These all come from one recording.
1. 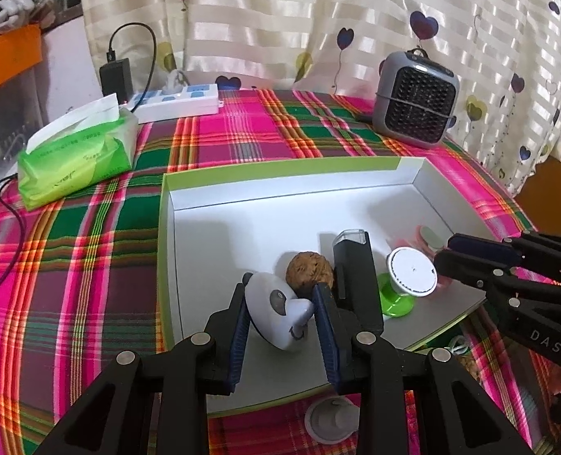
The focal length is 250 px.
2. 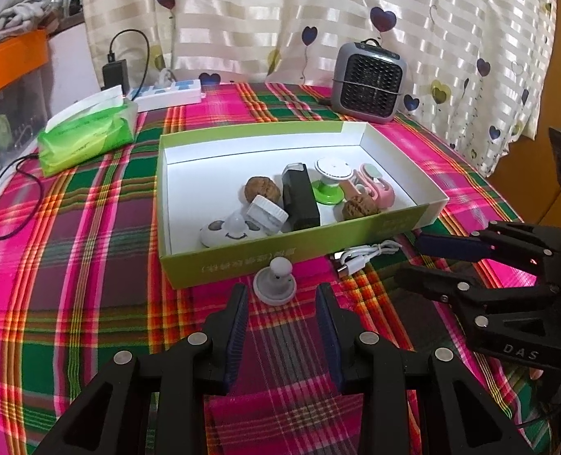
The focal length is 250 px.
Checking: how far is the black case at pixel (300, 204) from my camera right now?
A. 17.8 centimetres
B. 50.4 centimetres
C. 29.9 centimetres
A.

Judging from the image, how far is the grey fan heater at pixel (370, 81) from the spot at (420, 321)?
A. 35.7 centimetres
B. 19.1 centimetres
A.

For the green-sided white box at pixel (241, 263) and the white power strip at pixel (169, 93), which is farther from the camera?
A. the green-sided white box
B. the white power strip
B.

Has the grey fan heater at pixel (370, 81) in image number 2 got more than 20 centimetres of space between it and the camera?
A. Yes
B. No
A.

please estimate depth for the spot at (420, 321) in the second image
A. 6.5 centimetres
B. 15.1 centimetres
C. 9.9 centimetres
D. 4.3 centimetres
B.

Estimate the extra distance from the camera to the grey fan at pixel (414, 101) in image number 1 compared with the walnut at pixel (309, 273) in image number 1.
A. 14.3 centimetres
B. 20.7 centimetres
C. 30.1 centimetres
A.

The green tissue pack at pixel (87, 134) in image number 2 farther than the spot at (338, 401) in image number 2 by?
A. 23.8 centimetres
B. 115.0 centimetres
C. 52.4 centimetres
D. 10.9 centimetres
D.

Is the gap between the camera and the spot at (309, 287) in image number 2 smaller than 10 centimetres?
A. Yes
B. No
B.

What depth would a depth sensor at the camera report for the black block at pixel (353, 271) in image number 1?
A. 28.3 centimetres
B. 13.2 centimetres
B.

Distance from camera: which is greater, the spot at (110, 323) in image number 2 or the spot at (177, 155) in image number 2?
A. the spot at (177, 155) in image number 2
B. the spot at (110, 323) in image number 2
A.

